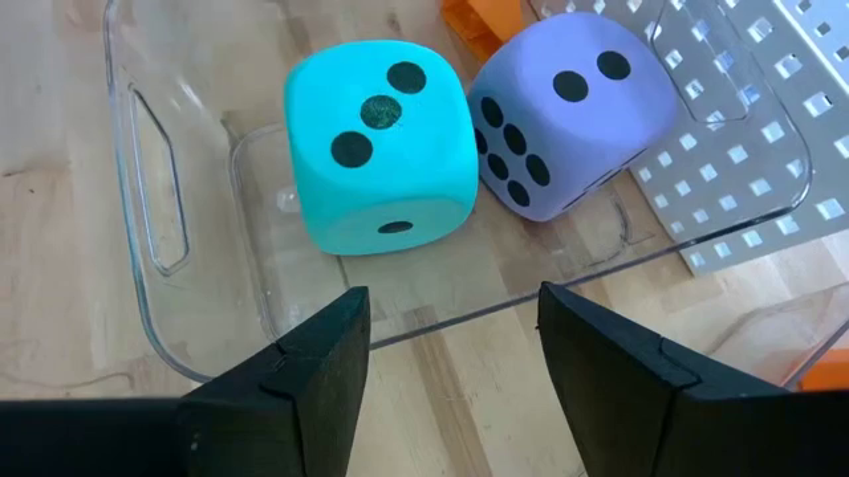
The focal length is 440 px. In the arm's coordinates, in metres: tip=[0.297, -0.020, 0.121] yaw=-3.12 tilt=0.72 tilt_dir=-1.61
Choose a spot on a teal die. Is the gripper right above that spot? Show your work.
Teal die: pixel (378, 118)
Going straight down, the gripper lands at: (429, 358)
Offset right in the image ≈ -0.028 m
Offset up in the image ≈ 0.091 m
Image right, in the arm's axes = (cos(yaw), sin(yaw)) = (cos(-3.12), sin(-3.12)) = (-1.000, -0.022)
Image up, in the arm's axes = (-sin(yaw), cos(yaw)) = (0.022, -1.000)
Move = offset right × image right + offset up × image up = -0.028 × (-1.000, -0.022) + 0.091 × (0.022, -1.000) = (0.030, -0.090) m
Target = tip + move = (0.297, -0.020) + (0.030, -0.090) = (0.327, -0.110) m
Distance to move = √(0.030² + (-0.090)²) = 0.095 m
Lined up (within 0.02 m)? 0.095 ≥ 0.02, so no
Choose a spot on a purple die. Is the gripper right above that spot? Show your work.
Purple die: pixel (573, 98)
Going straight down, the gripper lands at: (429, 358)
Offset right in the image ≈ 0.060 m
Offset up in the image ≈ 0.109 m
Image right, in the arm's axes = (cos(yaw), sin(yaw)) = (cos(-3.12), sin(-3.12)) = (-1.000, -0.022)
Image up, in the arm's axes = (-sin(yaw), cos(yaw)) = (0.022, -1.000)
Move = offset right × image right + offset up × image up = 0.060 × (-1.000, -0.022) + 0.109 × (0.022, -1.000) = (-0.058, -0.110) m
Target = tip + move = (0.297, -0.020) + (-0.058, -0.110) = (0.239, -0.130) m
Distance to move = √((-0.058)² + (-0.110)²) = 0.124 m
Lined up (within 0.02 m)? 0.124 ≥ 0.02, so no
